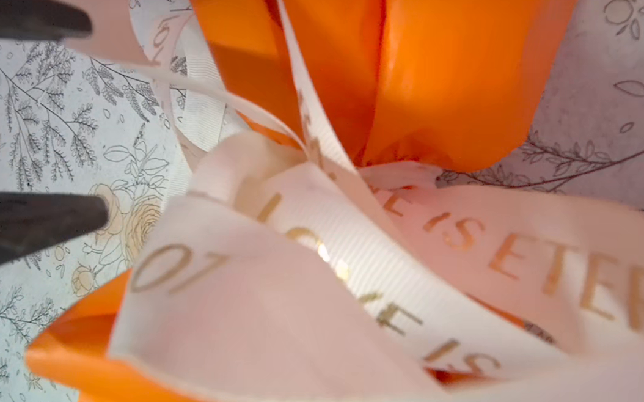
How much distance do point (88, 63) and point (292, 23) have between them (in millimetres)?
207

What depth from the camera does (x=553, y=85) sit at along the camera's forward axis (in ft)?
0.440

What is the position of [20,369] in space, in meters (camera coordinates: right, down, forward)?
(-0.185, 0.098, 0.257)

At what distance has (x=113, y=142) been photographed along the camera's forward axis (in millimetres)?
233

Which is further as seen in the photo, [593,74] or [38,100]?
[38,100]

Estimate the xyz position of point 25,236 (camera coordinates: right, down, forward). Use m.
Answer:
(-0.051, 0.006, 0.073)

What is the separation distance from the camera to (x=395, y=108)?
0.091m

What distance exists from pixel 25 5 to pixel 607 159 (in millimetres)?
148

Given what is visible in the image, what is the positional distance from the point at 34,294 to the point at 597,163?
0.299 metres

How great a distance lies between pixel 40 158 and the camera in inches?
10.41

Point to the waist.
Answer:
(330,256)

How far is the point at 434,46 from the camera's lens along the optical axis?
85 mm

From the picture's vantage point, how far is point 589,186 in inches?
4.98

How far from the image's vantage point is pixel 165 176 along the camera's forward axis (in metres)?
0.212

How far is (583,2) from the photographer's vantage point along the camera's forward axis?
0.433 feet

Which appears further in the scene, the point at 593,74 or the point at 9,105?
the point at 9,105

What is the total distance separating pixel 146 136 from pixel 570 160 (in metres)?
0.195
